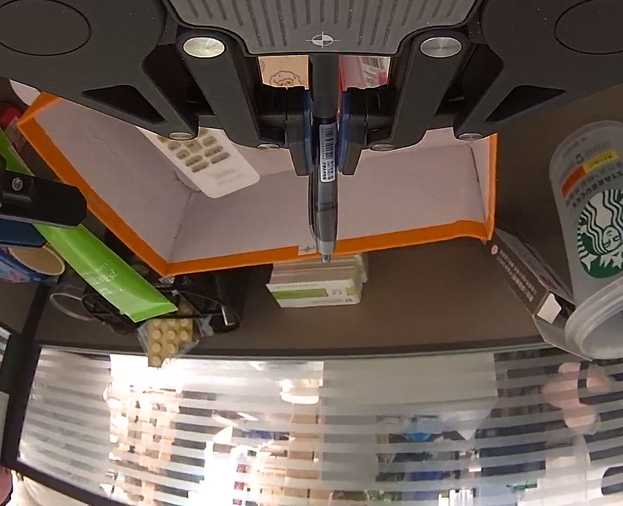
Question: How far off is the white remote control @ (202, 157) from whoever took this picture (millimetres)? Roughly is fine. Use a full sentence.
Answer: The white remote control @ (202, 157) has a depth from the camera of 296 millimetres.

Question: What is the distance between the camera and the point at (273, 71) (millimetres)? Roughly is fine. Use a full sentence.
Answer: Relative to the camera, the point at (273, 71) sits at a depth of 261 millimetres.

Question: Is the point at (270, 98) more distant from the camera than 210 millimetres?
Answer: No.

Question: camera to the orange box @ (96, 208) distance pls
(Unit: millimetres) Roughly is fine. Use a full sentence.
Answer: The depth of the orange box @ (96, 208) is 289 millimetres.

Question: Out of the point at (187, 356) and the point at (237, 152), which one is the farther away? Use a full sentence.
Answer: Ranking the point at (187, 356) and the point at (237, 152) by depth, the farther comes out as the point at (187, 356).

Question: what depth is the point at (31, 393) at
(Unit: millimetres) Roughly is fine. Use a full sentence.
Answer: The depth of the point at (31, 393) is 515 millimetres.

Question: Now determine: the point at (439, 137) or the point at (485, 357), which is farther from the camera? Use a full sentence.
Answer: Of the point at (439, 137) and the point at (485, 357), the one farther from the camera is the point at (485, 357).

